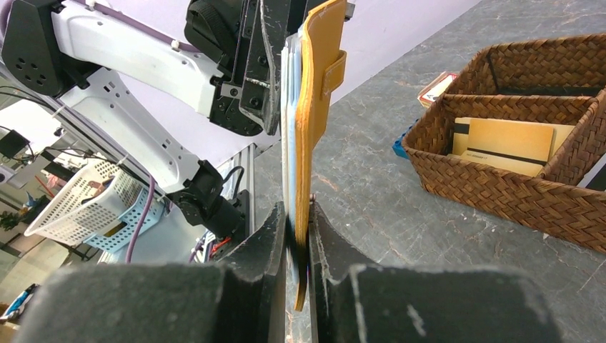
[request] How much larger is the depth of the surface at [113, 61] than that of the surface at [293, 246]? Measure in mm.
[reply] 230
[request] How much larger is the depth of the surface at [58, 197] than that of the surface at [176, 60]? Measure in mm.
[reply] 565
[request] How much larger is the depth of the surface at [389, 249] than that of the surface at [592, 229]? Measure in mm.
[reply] 134
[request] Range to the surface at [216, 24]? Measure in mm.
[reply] 288
